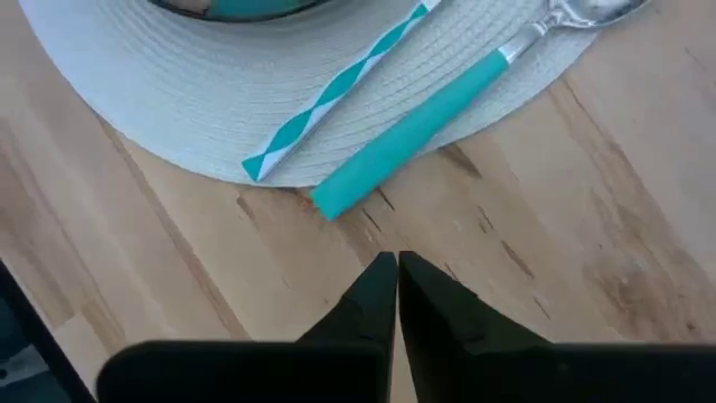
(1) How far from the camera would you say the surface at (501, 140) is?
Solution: 0.173 m
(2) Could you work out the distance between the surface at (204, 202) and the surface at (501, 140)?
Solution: 0.168 m
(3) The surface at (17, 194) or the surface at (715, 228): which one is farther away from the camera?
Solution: the surface at (17, 194)
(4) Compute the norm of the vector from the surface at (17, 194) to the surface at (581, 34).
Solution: 0.351 m
